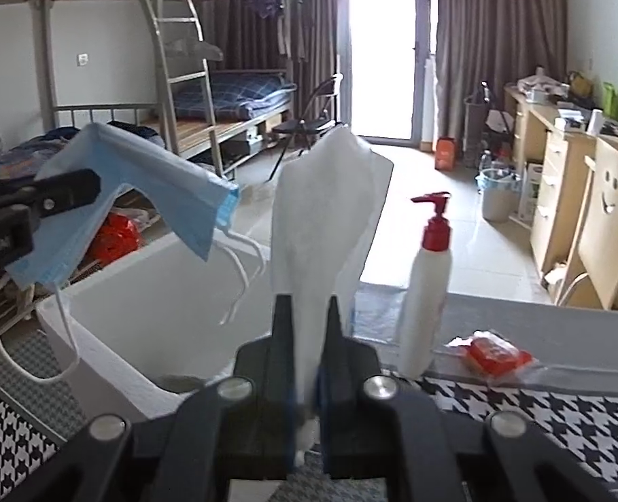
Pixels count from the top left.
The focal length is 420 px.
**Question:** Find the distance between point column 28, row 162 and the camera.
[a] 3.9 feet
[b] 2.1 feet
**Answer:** [a]

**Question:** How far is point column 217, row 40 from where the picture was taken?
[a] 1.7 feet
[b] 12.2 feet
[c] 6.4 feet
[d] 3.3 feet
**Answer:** [b]

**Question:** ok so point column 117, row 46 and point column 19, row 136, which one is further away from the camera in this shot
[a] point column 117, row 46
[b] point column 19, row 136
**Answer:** [a]

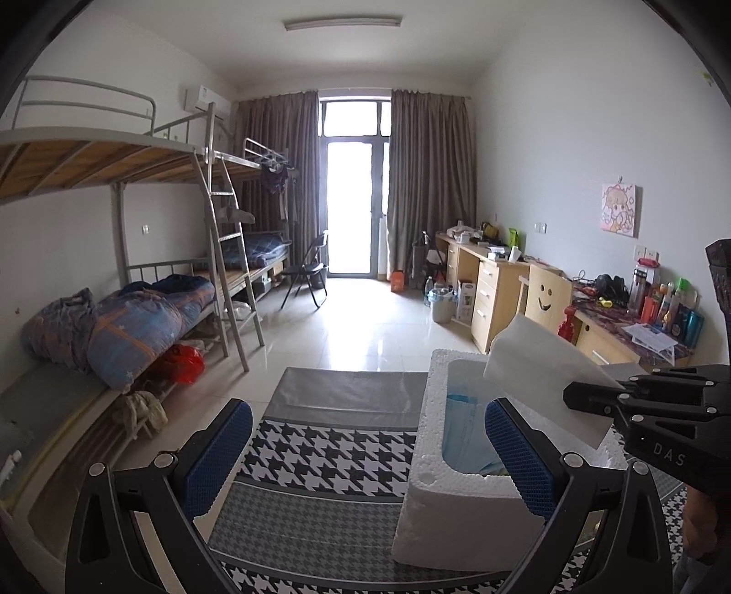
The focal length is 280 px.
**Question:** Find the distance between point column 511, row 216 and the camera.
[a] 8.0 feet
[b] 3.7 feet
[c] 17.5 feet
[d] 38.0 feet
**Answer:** [a]

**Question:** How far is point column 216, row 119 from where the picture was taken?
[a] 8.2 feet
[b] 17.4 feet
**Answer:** [a]

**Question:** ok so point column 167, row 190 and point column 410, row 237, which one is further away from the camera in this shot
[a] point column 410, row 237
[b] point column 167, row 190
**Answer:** [a]

